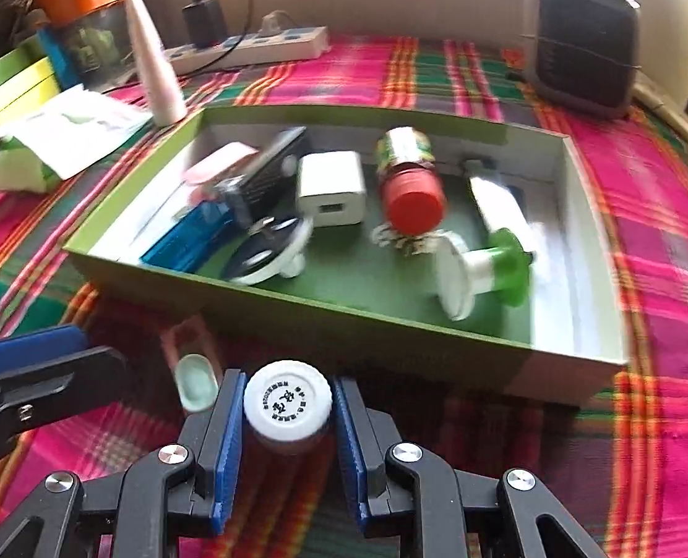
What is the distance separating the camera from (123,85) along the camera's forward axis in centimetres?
44.5

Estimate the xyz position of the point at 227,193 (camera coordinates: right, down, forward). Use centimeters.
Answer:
(-5.7, -4.3, 18.1)

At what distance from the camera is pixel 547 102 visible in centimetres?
30.2

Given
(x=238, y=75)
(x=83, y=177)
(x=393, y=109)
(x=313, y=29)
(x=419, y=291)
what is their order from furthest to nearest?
(x=313, y=29) → (x=238, y=75) → (x=83, y=177) → (x=393, y=109) → (x=419, y=291)

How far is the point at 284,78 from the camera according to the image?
14.05 inches

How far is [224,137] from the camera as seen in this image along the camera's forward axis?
252 millimetres

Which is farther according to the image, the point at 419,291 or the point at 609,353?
the point at 419,291

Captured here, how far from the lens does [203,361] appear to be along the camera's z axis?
12.9cm

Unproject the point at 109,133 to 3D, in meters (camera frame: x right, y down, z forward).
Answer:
(-0.219, -0.143, 0.294)

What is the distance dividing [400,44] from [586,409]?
1.520 ft

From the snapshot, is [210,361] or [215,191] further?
[215,191]

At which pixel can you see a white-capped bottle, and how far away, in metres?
[287,400], 0.107 metres

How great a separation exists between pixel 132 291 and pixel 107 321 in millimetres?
28

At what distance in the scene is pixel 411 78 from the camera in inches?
13.00

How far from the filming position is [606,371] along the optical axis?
104mm

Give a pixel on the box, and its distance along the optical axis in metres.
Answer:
(349, 318), 0.119 metres

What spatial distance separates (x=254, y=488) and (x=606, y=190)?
10.65 inches

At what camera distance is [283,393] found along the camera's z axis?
10.9 centimetres

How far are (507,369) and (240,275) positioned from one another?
10.8cm
